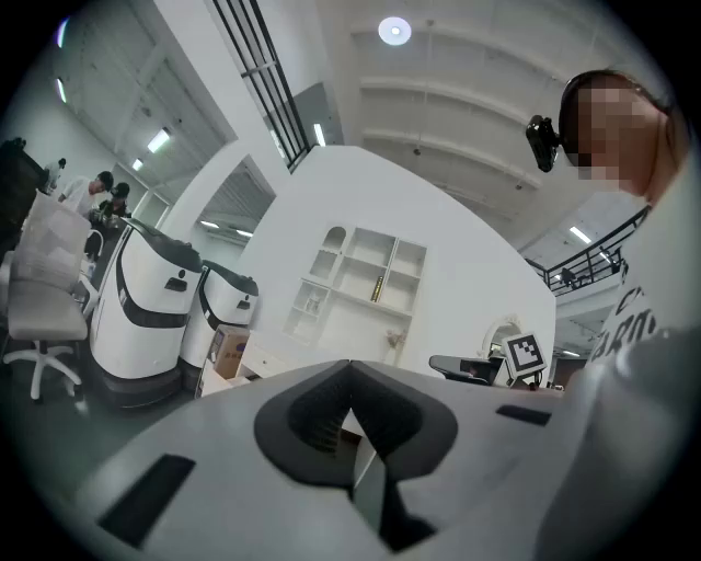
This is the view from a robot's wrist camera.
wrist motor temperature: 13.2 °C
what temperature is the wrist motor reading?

13.2 °c

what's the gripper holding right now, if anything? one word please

nothing

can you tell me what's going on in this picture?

a fisheye view from a gripper in a bright white indoor space, with a person wearing a head-mounted device on the right, built-in shelves on the far wall, and two white and black machines and an office chair on the left.

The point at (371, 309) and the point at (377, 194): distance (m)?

1.42

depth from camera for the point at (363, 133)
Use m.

4.03

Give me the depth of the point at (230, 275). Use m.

1.21

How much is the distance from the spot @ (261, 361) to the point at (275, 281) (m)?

1.01

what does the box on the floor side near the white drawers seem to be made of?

brown cardboard

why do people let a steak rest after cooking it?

so it keeps its juices

